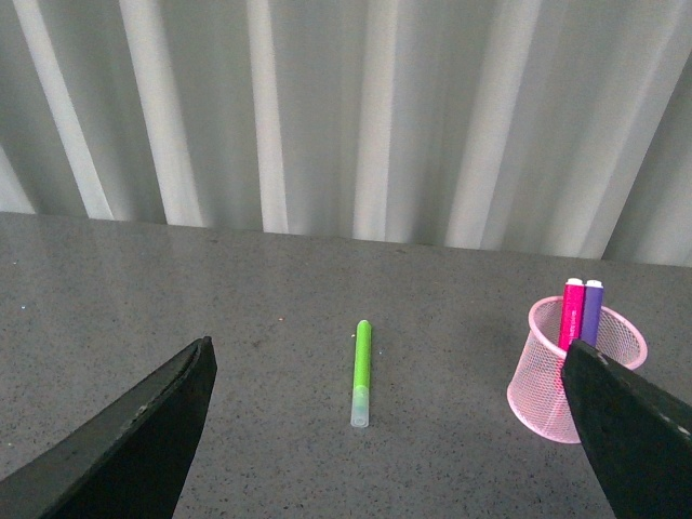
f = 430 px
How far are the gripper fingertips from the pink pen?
~0.299 m
